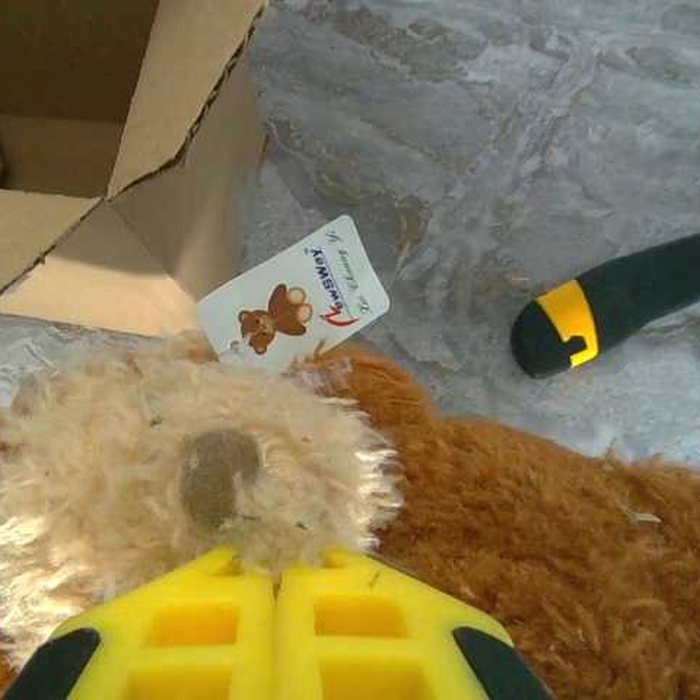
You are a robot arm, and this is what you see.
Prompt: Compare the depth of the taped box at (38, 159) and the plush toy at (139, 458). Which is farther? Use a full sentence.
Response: Between the taped box at (38, 159) and the plush toy at (139, 458), the more distant from the lens is the taped box.

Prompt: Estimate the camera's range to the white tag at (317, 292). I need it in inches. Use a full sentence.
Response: The white tag at (317, 292) has a depth from the camera of 6.5 inches.

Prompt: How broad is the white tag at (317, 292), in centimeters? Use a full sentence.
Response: The true width of the white tag at (317, 292) is 2.7 centimeters.

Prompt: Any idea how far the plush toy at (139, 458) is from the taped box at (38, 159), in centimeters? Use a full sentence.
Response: The actual distance between the plush toy at (139, 458) and the taped box at (38, 159) is close to 33.5 centimeters.

